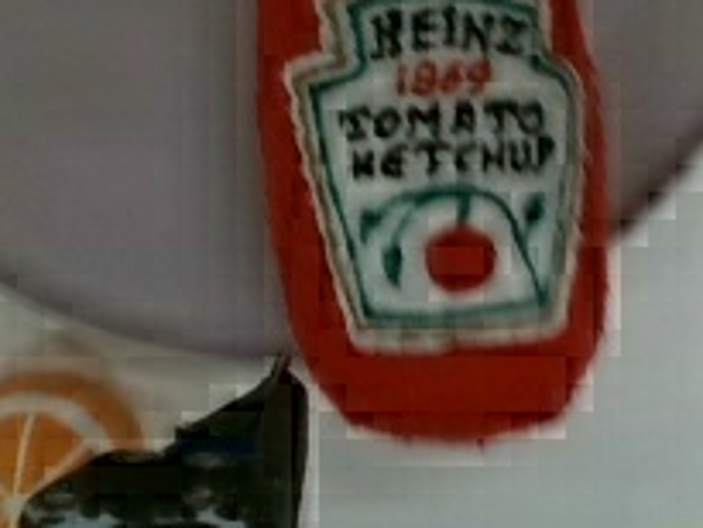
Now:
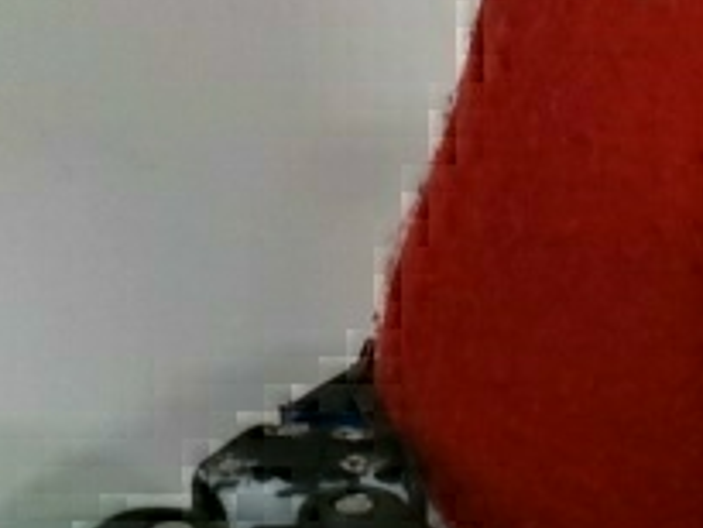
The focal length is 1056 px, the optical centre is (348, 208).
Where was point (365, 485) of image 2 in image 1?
on the gripper
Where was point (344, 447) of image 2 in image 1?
on the gripper
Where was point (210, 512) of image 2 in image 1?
on the gripper
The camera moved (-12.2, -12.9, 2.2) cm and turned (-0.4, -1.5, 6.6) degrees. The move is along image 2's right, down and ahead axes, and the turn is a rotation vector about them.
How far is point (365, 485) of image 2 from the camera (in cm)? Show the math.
In image 1: it moves with the camera, so can't triangulate
Depth by eye ≈ 11.6 cm
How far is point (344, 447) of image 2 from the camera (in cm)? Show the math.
In image 1: it moves with the camera, so can't triangulate
Depth by eye ≈ 12.8 cm
